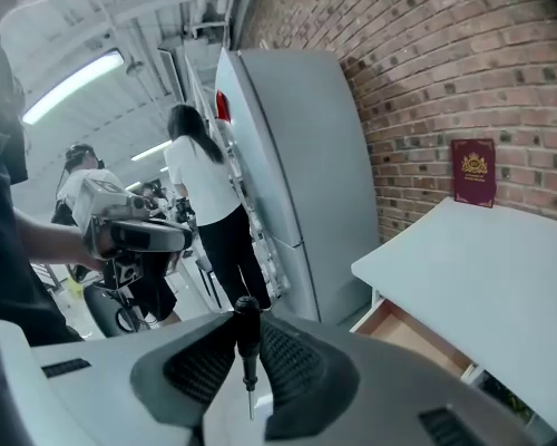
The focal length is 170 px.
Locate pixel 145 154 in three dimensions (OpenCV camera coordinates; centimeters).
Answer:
(-279.9, -153.3, 280.3)

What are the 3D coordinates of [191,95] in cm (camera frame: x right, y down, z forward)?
(-120.7, -191.7, 193.7)

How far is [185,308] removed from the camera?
1.425 m

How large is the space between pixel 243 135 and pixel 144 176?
3.635 m

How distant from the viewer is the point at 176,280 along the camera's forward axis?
1.908 meters

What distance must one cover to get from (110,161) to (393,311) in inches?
186.23

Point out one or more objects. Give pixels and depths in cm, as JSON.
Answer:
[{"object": "screwdriver", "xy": [245, 350], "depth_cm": 9.6}]

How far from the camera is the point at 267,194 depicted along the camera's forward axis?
73.3 centimetres

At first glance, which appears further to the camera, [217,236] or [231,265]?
[231,265]

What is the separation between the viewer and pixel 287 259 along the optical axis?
0.838 metres

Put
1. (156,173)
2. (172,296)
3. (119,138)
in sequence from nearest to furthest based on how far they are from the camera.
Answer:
(172,296)
(119,138)
(156,173)

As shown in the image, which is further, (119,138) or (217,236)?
(119,138)

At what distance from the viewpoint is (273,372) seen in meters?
0.079

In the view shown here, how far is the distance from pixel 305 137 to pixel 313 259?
1.687ft

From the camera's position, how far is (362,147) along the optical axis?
29.52 inches

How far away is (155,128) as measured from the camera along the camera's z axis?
2515mm

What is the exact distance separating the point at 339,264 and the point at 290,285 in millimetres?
344

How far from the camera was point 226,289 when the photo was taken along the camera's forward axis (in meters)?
1.053
